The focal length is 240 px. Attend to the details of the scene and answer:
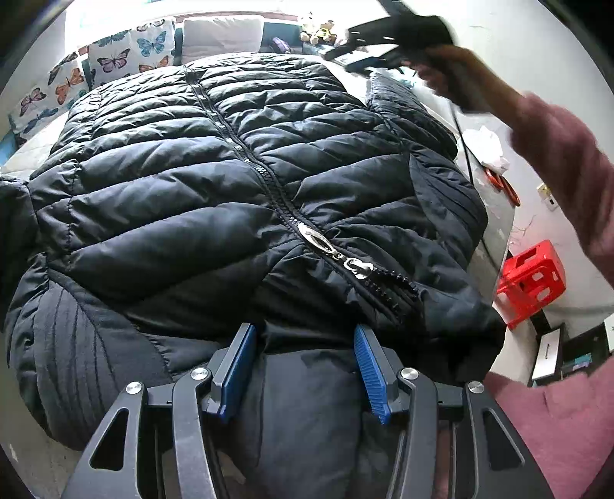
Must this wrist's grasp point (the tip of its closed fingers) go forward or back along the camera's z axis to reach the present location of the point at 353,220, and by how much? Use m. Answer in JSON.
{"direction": "forward", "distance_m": 0.037}

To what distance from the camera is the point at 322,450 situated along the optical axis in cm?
8.3

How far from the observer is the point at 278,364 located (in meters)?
0.12

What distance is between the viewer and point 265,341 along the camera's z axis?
0.13 metres

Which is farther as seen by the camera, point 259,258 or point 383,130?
point 383,130

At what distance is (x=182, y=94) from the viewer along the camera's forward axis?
22.7 centimetres

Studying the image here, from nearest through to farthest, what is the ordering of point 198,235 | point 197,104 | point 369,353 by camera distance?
point 369,353
point 198,235
point 197,104

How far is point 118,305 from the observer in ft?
0.34

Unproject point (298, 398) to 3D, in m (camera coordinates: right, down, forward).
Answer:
(-0.004, 0.067, 0.103)

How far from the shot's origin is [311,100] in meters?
0.27

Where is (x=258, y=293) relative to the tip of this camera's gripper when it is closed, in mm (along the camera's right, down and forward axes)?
(-28, -17, 2)

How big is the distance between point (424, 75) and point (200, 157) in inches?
11.05

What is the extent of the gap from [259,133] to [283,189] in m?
0.09

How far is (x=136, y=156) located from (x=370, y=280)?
197 mm

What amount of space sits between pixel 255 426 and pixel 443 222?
21.8 centimetres

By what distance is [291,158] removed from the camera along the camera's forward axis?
19.0cm

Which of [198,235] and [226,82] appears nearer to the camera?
[198,235]

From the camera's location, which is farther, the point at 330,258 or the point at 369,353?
the point at 330,258

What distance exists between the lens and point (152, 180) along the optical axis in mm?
135

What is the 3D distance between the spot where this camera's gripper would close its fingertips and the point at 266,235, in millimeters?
59

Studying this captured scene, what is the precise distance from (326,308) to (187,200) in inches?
4.38

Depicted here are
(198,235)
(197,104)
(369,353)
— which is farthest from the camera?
(197,104)

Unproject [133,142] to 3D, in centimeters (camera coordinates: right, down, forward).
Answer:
(-15.7, -10.8, 14.9)

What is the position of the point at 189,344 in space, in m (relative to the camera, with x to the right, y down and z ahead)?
(-0.066, 0.046, 0.115)

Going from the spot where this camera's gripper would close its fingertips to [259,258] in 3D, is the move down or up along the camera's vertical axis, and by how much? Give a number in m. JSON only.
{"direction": "up", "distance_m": 0.037}

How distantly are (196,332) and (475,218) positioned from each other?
28.2 centimetres

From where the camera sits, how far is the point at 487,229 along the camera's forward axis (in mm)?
308
